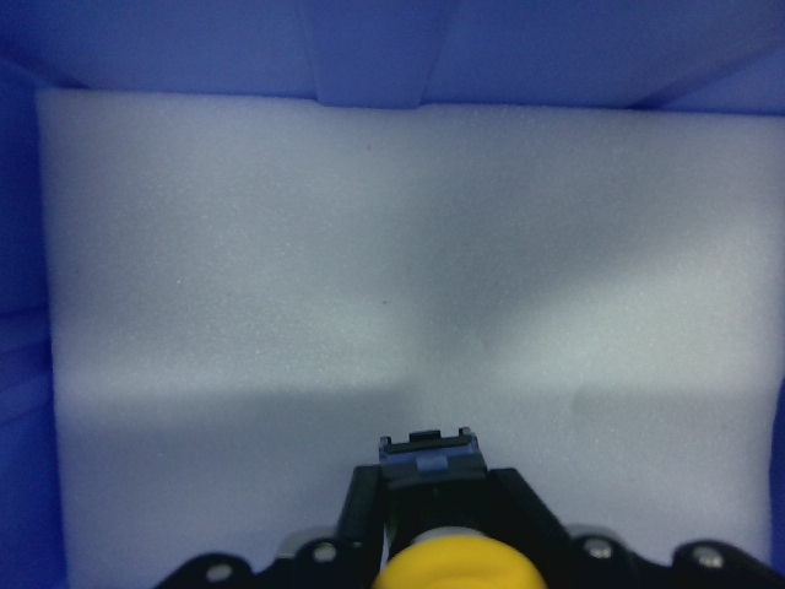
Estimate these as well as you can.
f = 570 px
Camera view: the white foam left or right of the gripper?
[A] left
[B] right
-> A
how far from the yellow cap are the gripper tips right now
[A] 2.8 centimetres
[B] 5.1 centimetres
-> B
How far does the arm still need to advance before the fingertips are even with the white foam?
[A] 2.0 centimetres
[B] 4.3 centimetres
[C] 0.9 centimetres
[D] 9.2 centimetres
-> B
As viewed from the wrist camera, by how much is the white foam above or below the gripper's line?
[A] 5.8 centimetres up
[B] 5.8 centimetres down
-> A
